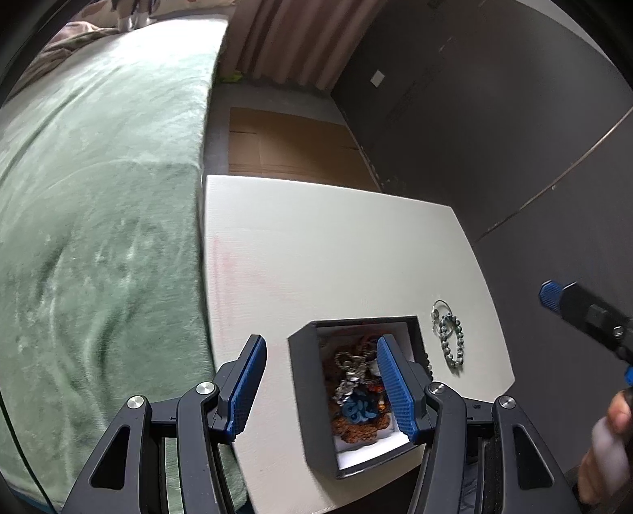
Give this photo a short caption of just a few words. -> Gripper over a box of jewelry
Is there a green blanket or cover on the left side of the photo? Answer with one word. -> Yes
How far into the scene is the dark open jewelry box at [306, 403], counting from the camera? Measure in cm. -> Approx. 16.3 centimeters.
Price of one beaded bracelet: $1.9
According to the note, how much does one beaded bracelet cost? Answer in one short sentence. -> One beaded bracelet costs $1.9.
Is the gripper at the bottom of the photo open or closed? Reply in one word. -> Open
